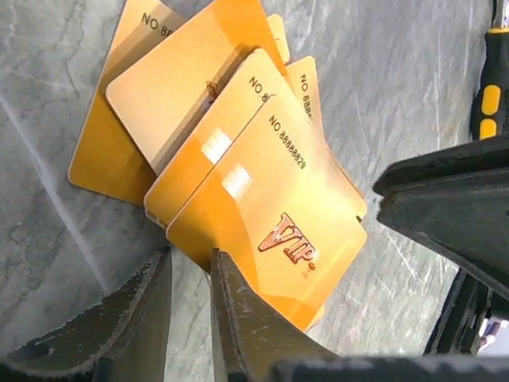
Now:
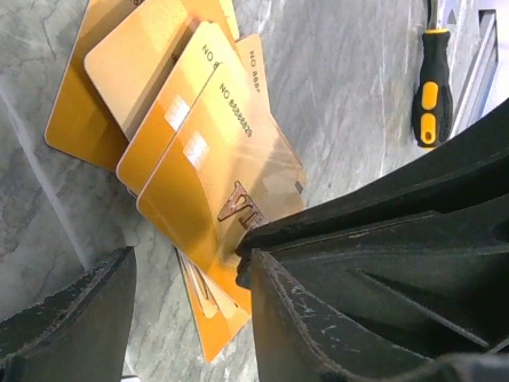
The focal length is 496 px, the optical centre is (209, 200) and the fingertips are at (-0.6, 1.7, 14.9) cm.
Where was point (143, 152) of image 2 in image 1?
[174, 184]
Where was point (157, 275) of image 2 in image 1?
[185, 303]
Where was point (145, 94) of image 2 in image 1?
[181, 128]
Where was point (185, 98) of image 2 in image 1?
[226, 131]
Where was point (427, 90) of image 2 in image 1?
[488, 95]
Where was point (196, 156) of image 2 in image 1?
[236, 187]
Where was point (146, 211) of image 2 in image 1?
[177, 240]
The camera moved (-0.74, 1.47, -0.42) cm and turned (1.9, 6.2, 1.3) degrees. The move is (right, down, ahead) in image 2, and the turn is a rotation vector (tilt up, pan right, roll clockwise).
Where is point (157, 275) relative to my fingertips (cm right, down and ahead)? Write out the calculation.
In image 1: (185, 303)
Lens distortion: small
Corrected for the turn = (185, 303) rotated by (-1.9, -6.2, -1.3) degrees = (133, 323)
Disparity in y = 323 − 275 = 48 px
Pixels from centre = 323 − 200 = 123 px
Depth = (focal length × move down − pixels from centre × move ahead) ÷ disparity = (496 × 1.47 − 123 × (-0.42)) ÷ 48 = (729.12 − (-51.66)) ÷ 48 = 780.78 ÷ 48 = 16.3 cm
Right of the camera = (x − centre x) × depth ÷ focal length = (157 − 209) × 16.3 ÷ 496 = -1.7 cm
Down from the camera = (y − centre y) × depth ÷ focal length = (275 − 200) × 16.3 ÷ 496 = 2.5 cm
From the fingertips = (right, down, depth) − fingertips = (-1.7, 2.5, 16.3) − (-0.6, 1.7, 14.9) = (-1.1, 0.8, 1.4) cm
Between the fingers? maybe
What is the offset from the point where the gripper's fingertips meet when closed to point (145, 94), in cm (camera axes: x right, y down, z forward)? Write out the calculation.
In image 1: (181, 128)
Lens distortion: small
Corrected for the turn = (181, 128) rotated by (-1.9, -6.2, -1.3) degrees = (125, 145)
Disparity in y = 145 − 94 = 51 px
Pixels from centre = 145 − 200 = -55 px
Depth = (focal length × move down − pixels from centre × move ahead) ÷ disparity = (496 × 1.47 − (-55) × (-0.42)) ÷ 51 = (729.12 − 23.1) ÷ 51 = 706.02 ÷ 51 = 13.8 cm
Right of the camera = (x − centre x) × depth ÷ focal length = (145 − 209) × 13.8 ÷ 496 = -1.8 cm
Down from the camera = (y − centre y) × depth ÷ focal length = (94 − 200) × 13.8 ÷ 496 = -2.9 cm
From the fingertips = (right, down, depth) − fingertips = (-1.8, -2.9, 13.8) − (-0.6, 1.7, 14.9) = (-1.2, -4.6, -1.1) cm
Between the fingers? no
